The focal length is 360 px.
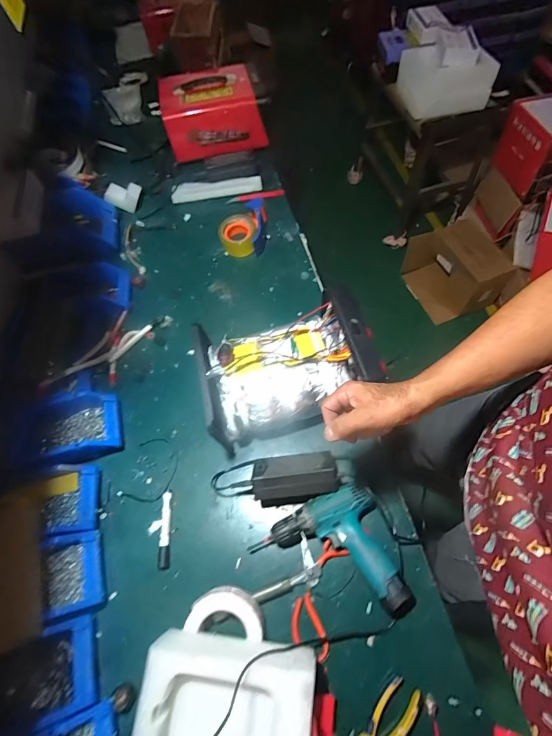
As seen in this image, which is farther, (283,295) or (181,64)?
(181,64)

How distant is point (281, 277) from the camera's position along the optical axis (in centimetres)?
90.7

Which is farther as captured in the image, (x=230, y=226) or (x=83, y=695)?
(x=230, y=226)

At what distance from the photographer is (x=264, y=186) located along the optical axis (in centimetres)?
107.3

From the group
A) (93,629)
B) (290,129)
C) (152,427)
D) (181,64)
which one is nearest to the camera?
(93,629)

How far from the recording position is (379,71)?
1531 mm

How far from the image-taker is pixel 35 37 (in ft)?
4.344

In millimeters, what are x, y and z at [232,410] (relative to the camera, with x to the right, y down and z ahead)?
(-76, 78, 664)

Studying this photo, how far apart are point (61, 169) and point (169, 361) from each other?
66.6cm

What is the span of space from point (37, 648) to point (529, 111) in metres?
2.083

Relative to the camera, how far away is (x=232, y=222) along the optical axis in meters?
0.950

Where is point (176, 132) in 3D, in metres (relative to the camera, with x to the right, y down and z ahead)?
(-0.276, -0.666, 1.038)

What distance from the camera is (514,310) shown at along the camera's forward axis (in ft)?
1.255

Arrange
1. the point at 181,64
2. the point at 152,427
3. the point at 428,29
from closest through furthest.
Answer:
the point at 152,427, the point at 181,64, the point at 428,29

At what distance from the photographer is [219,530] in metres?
0.666

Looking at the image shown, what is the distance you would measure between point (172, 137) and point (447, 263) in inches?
49.40

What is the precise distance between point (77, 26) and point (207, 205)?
1.091 m

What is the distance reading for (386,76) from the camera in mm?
1542

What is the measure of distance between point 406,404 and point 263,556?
39.7 centimetres

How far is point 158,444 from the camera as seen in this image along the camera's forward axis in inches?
29.56

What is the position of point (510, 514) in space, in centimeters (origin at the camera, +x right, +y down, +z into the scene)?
(19.4, 12.1, 28.6)

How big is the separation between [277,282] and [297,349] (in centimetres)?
29.0

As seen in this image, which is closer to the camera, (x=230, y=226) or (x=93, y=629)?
(x=93, y=629)
